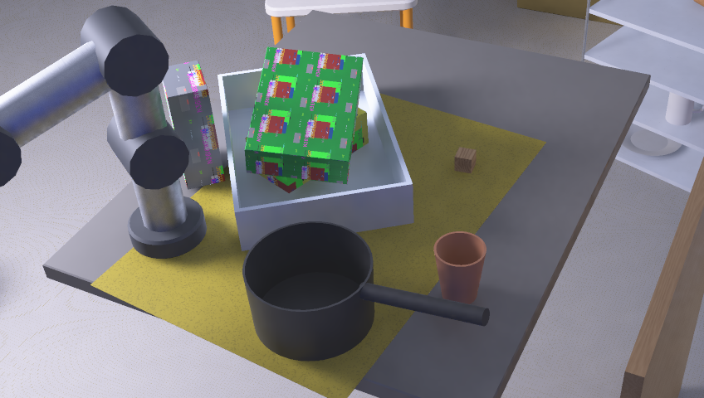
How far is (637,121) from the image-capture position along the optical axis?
8.817ft

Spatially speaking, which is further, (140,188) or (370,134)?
(370,134)

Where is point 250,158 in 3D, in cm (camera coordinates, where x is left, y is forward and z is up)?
(15.1, 140.7, 6.0)

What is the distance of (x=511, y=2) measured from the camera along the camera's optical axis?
11.797ft

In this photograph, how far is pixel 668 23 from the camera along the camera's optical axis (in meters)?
2.524

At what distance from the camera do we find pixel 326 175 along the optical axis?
1.420 m

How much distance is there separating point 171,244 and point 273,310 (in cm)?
26.8

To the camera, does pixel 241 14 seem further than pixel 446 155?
Yes

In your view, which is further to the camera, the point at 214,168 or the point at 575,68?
the point at 575,68

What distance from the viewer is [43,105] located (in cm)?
118.6

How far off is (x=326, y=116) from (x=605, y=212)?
1.421 metres

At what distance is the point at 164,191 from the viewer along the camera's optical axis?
135.0 cm

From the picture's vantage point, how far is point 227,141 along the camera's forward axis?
1.490 m

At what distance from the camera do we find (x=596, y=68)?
1.723 meters

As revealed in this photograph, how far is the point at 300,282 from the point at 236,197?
15.9 centimetres

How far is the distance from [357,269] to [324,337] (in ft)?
0.459

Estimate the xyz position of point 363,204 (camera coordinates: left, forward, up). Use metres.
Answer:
(-0.016, 1.386, -0.008)
